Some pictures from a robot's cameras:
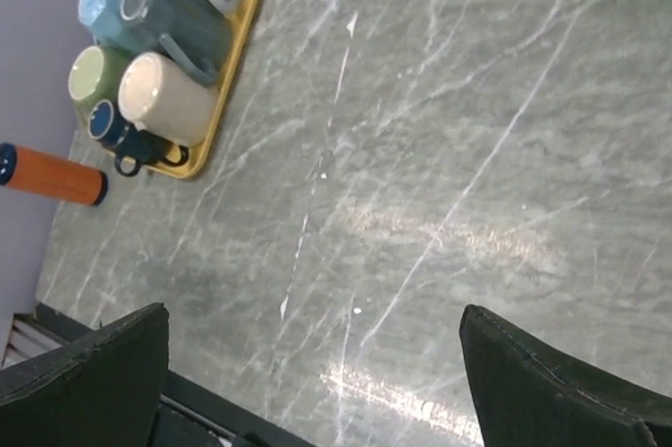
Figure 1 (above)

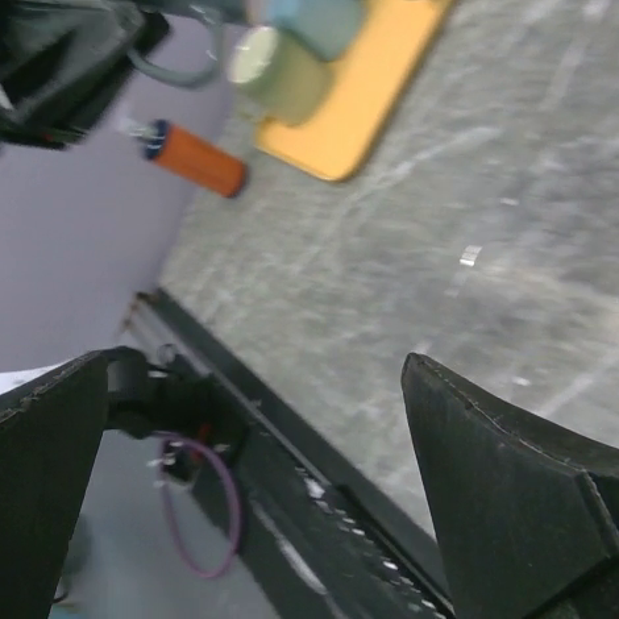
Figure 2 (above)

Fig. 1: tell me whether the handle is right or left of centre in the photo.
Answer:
left
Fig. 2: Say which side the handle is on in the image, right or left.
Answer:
left
